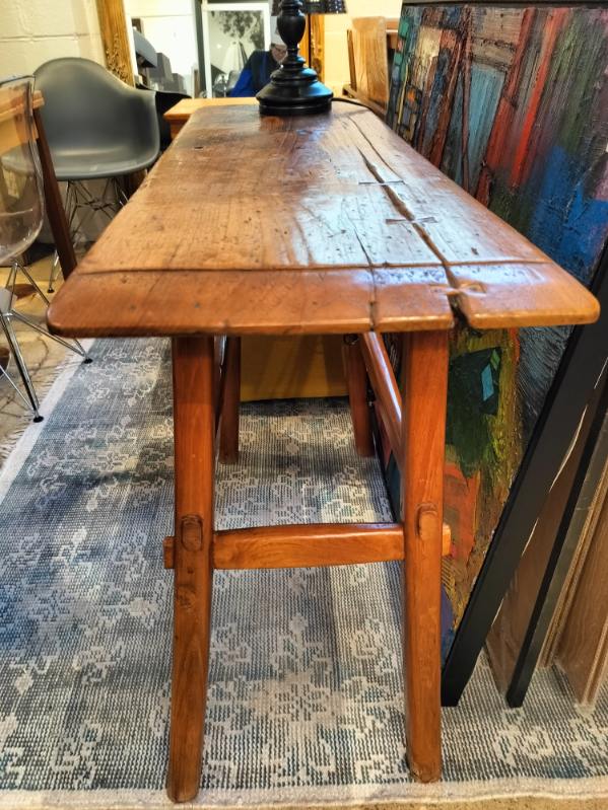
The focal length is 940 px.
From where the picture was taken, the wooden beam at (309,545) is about 1.36 m away.
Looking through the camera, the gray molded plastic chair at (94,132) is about 3.38 m away.
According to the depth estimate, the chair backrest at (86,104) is 3.34 m from the camera.
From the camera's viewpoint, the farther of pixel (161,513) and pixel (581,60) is pixel (161,513).
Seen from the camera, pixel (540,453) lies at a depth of 1.34 m.
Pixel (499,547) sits 1.42 m from the camera.
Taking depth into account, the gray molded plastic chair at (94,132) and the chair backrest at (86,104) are 0.10 m apart.
